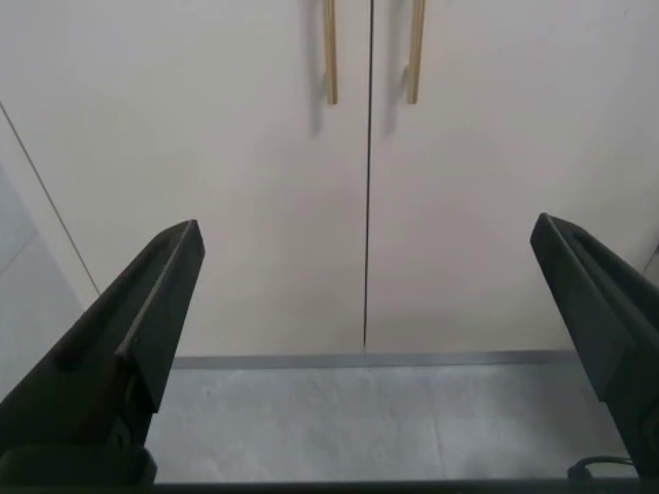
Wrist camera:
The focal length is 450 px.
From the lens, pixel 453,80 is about 47 centimetres away.
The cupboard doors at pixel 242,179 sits 56 centimetres from the camera.
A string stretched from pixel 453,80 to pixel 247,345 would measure 52 centimetres.
